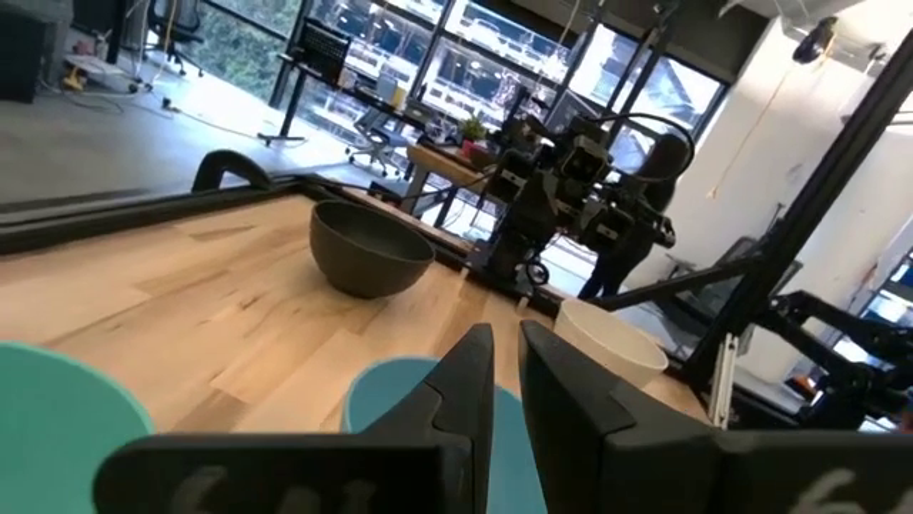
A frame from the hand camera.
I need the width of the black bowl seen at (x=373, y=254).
~13.0 cm
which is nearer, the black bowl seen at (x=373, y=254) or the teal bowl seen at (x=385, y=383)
the teal bowl
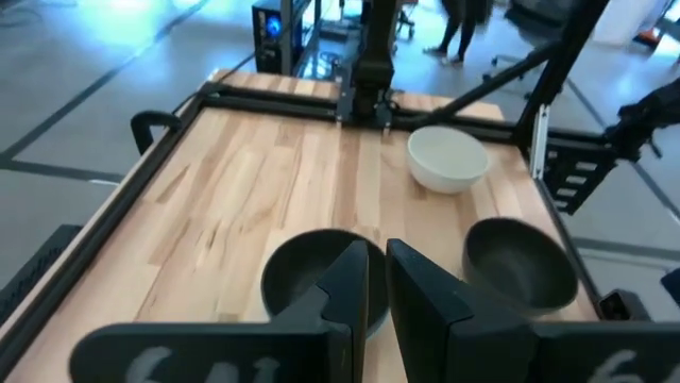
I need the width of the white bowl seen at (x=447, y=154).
~14.9 cm
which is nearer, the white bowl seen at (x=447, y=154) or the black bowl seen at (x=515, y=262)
the black bowl
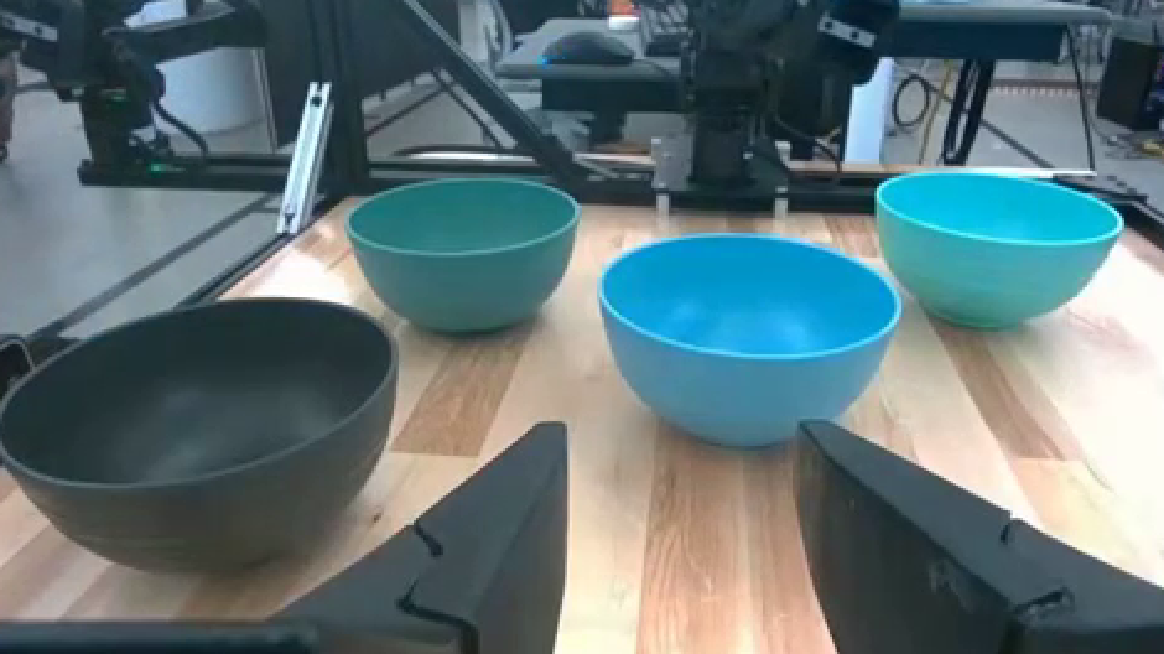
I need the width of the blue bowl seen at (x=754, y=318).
~12.5 cm
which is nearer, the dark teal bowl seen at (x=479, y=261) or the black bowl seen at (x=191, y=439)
the black bowl
